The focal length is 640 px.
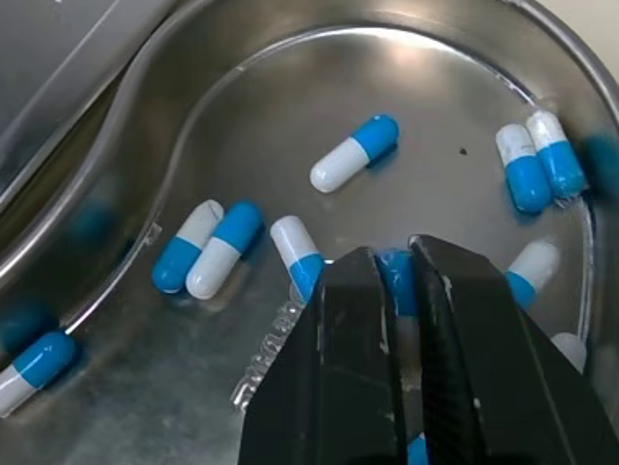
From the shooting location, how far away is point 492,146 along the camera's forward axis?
0.464 ft

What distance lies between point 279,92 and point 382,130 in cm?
2.8

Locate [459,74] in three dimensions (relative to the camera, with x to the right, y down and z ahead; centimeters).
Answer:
(3.5, -3.7, 14.6)

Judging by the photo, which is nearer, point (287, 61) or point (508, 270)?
point (508, 270)

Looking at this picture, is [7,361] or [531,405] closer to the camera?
[531,405]

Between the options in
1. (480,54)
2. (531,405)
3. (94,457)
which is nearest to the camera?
(531,405)

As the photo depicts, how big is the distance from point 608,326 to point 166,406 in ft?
0.277

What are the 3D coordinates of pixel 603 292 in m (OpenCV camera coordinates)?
(0.055, 0.011, 0.118)

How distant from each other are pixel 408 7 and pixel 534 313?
0.248ft

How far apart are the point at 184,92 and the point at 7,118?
51 mm

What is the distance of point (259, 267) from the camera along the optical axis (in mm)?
137

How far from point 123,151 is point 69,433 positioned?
2.24 inches

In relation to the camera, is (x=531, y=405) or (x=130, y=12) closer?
(x=531, y=405)

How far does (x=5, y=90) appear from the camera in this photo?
0.553 ft

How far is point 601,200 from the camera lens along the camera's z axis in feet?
0.411

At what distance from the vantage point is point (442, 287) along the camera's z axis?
7.8 cm

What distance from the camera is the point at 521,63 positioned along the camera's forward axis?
139mm

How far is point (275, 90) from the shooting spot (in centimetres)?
15.4

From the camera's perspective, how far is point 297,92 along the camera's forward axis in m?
0.154

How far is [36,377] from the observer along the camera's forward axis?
0.422 feet

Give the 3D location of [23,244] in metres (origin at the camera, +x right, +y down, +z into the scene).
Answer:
(-0.055, 0.002, 0.124)

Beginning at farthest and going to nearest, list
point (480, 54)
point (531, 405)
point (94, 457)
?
point (480, 54) → point (94, 457) → point (531, 405)

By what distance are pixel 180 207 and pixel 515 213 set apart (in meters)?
0.073
